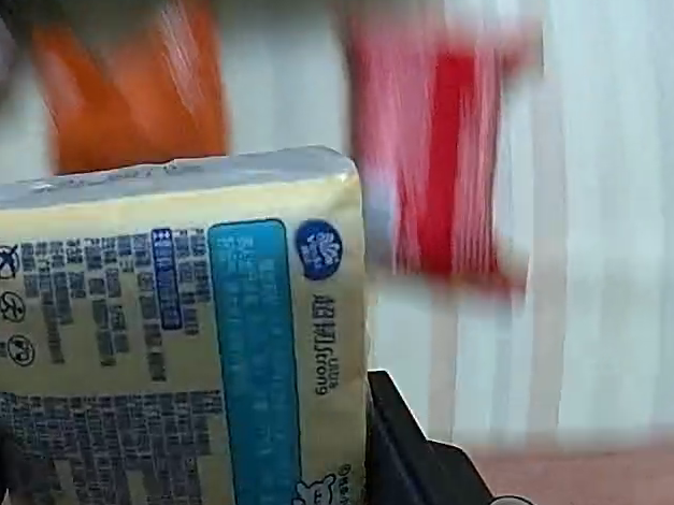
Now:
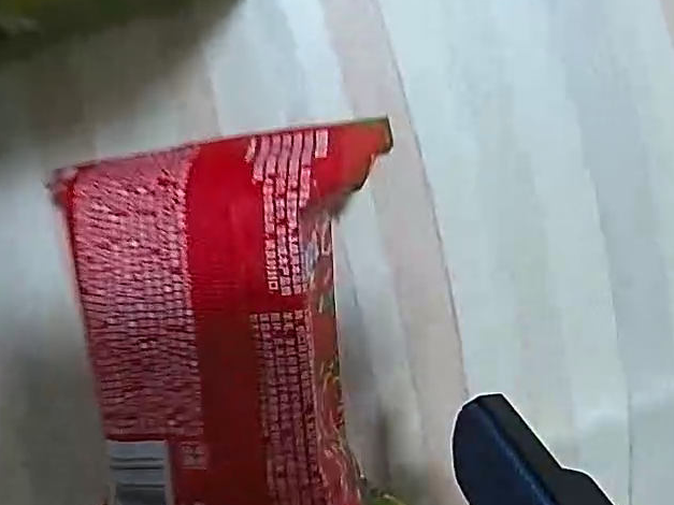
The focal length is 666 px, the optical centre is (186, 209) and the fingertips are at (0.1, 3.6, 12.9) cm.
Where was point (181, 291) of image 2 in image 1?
[422, 121]
